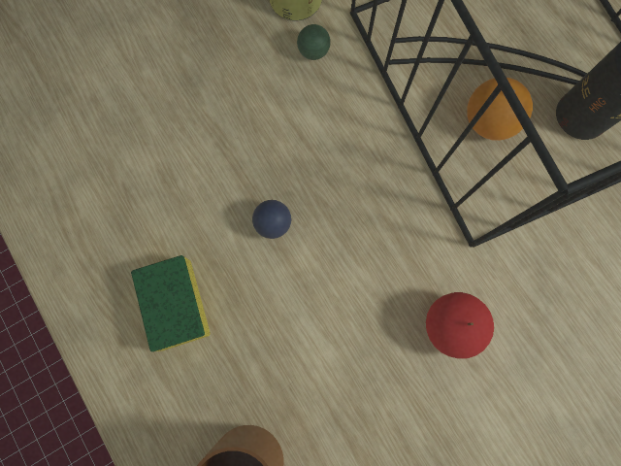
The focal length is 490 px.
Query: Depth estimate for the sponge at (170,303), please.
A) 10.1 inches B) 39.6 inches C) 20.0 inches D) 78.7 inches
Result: C)
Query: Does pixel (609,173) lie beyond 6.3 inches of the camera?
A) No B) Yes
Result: B)
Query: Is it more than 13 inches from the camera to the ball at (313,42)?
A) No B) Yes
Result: B)
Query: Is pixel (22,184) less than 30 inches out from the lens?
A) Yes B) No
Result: A)
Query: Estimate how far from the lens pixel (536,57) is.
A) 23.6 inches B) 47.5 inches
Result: A)
